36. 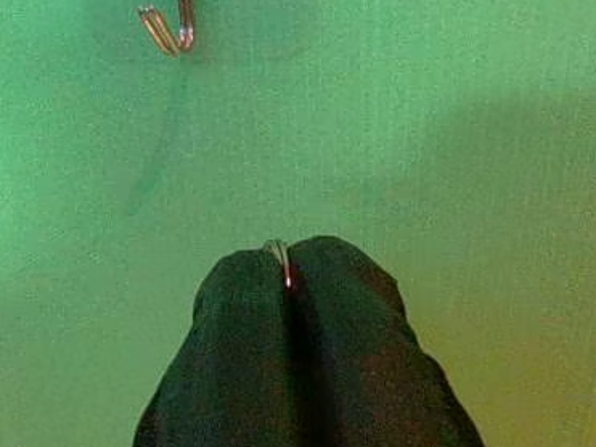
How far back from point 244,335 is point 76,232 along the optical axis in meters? 0.091
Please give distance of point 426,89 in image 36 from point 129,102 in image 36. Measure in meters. 0.064
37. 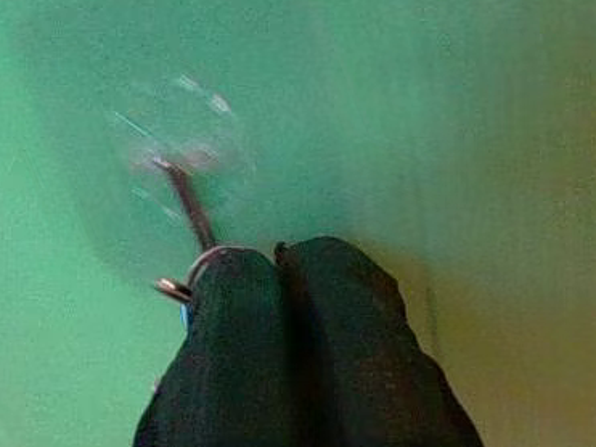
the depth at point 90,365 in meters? 0.139
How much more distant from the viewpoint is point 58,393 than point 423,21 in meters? 0.074
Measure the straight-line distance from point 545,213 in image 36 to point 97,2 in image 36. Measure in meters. 0.098
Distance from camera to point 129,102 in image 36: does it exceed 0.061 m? yes
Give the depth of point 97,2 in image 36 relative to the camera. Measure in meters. 0.131
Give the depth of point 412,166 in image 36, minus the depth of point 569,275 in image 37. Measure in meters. 0.037
